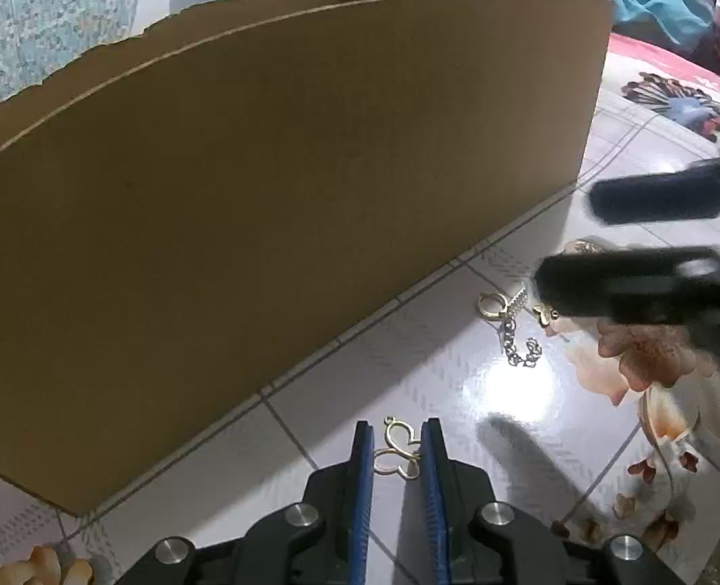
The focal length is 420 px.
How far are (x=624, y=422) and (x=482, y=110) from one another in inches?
4.66

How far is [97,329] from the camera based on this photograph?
3.38 inches

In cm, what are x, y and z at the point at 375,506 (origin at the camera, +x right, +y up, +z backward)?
(0.4, -6.3, -11.2)

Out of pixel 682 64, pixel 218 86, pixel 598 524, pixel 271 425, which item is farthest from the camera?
pixel 682 64

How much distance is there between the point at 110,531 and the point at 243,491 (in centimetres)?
5.5

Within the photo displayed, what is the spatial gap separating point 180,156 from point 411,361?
10.3cm

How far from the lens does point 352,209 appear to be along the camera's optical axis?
0.120m

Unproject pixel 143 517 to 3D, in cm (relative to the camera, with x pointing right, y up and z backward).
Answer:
(-7.6, -7.4, -11.3)

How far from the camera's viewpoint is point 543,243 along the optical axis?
182 millimetres

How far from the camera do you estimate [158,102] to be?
0.221ft

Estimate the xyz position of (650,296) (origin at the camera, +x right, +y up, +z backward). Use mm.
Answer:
(65, 1, -78)

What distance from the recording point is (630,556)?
5.2cm

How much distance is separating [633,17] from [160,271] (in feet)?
2.302

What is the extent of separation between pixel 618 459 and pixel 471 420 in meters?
0.053

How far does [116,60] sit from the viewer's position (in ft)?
0.678

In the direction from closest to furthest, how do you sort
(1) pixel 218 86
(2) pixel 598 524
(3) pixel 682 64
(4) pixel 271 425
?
(1) pixel 218 86 → (2) pixel 598 524 → (4) pixel 271 425 → (3) pixel 682 64

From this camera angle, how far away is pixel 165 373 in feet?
0.355

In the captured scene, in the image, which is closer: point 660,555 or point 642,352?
point 660,555

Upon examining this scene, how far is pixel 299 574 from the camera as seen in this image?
0.063 meters

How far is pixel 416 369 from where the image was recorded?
14.4 centimetres

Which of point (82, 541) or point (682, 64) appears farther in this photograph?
point (682, 64)

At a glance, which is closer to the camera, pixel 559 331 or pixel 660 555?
pixel 660 555

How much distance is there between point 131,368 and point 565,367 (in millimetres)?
141
